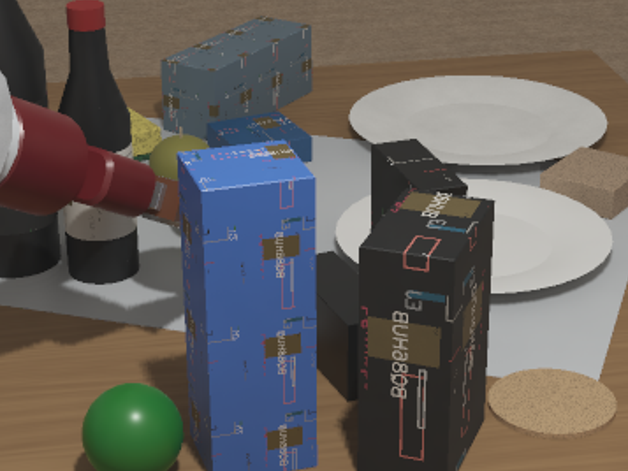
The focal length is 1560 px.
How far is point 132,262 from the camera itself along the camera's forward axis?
130.7 centimetres

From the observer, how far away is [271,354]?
1.00 meters

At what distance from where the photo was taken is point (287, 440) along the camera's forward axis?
3.376 ft

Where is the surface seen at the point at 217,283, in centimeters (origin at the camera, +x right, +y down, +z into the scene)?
(-6.0, 3.0, 96.6)

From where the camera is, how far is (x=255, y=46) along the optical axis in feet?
5.35

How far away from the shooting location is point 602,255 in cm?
130.8

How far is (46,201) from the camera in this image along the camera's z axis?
3.453 ft

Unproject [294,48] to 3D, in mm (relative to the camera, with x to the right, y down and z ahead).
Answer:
(-21, -202, 1679)

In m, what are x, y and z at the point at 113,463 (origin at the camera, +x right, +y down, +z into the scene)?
(-0.128, 0.146, 0.994)

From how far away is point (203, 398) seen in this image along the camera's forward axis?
1020mm

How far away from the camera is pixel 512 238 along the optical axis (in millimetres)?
1366

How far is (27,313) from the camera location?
1.25 metres
